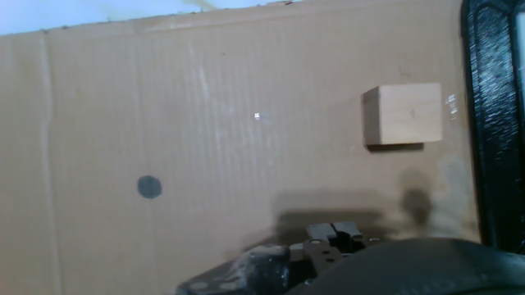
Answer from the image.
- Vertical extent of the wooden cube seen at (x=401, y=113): 0.053 m.
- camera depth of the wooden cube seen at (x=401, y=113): 0.302 m.
